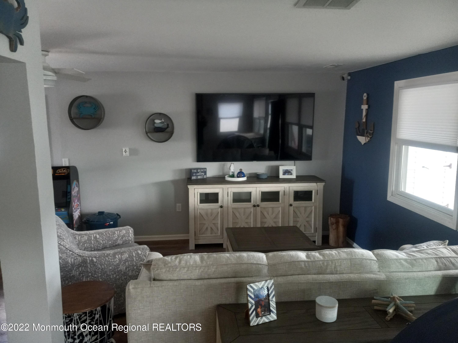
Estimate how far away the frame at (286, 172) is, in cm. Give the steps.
Endpoints: (279, 172), (295, 171)
Physical span ≈ 23.8 cm
Span in the image = sqrt((295 - 279)^2 + (172 - 171)^2) = 16 px
Focal length ≈ 360 px
Depth = focal length * physical span / span in the image = 360 * 23.8 / 16 = 535.5 cm
